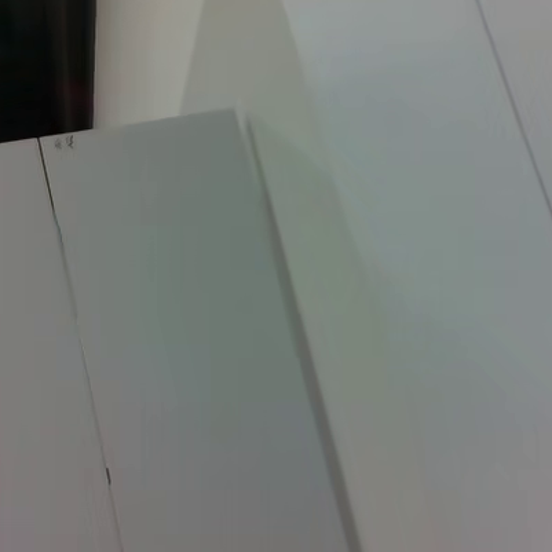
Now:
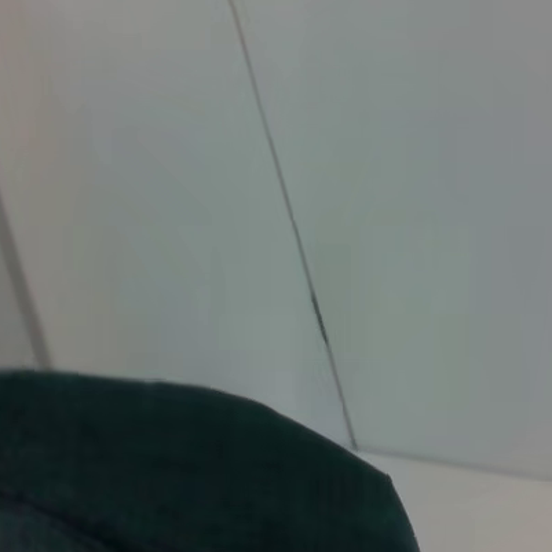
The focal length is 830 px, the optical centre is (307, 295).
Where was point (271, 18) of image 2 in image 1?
out of view
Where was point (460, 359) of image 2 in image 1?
out of view
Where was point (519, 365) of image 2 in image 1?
out of view
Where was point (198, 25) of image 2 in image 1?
[547, 303]
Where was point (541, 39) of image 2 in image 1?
out of view
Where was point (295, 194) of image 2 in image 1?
out of view
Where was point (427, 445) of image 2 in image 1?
out of view
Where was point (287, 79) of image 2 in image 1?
out of view
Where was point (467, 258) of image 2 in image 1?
out of view
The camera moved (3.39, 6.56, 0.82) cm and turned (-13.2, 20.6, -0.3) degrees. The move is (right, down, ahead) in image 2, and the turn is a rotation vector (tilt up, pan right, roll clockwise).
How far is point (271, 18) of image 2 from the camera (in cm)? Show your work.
In image 1: out of view, so can't triangulate
Depth by eye ≈ 60.5 cm
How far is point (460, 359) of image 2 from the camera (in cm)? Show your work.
In image 1: out of view, so can't triangulate
Depth by eye ≈ 56.8 cm
